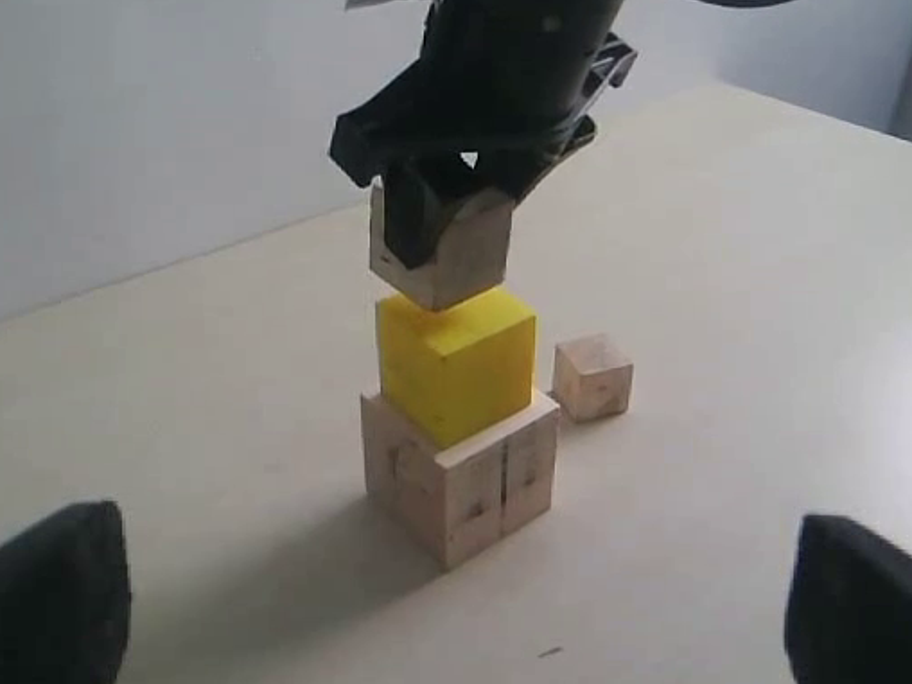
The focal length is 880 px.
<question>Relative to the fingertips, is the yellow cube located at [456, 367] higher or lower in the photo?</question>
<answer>higher</answer>
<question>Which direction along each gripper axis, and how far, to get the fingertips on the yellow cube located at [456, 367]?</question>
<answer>left by 0.003 m, down by 0.091 m, forward by 0.293 m</answer>
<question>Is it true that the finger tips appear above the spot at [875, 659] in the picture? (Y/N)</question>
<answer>Y</answer>
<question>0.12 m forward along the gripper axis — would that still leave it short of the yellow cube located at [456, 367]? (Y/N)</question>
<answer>Y</answer>
